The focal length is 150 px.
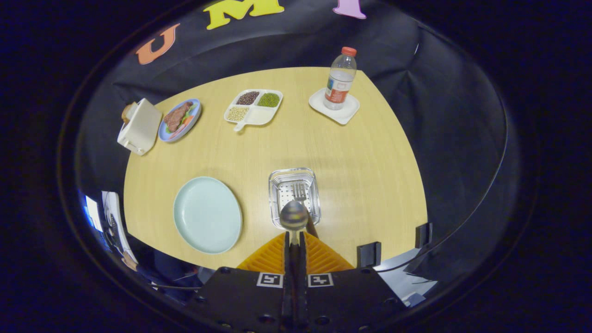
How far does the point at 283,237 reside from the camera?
0.405ft

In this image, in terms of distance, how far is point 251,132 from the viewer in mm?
368

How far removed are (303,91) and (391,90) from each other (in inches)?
28.80

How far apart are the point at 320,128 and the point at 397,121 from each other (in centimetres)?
25.9

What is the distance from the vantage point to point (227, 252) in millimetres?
265

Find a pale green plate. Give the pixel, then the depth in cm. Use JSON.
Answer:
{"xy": [207, 214], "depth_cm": 29.0}

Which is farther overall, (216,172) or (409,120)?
(409,120)

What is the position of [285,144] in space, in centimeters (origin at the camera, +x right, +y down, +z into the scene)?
(-3.5, -6.9, 35.2)

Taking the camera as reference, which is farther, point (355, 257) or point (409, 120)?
point (409, 120)

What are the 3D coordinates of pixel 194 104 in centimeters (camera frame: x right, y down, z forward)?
(-39.6, -28.5, 39.9)

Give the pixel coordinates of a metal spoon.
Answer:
[293,215]

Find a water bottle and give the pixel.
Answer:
[339,79]

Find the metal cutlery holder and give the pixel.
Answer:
(314, 185)

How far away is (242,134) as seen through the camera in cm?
36.6

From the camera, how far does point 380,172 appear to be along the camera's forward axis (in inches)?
12.61

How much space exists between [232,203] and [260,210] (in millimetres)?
65

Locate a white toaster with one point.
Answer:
(139, 126)

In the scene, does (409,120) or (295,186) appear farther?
(409,120)

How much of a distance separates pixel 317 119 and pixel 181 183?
438 mm

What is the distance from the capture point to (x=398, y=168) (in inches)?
12.63

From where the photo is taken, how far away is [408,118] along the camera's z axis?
70.2cm

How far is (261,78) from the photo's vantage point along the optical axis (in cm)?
45.7
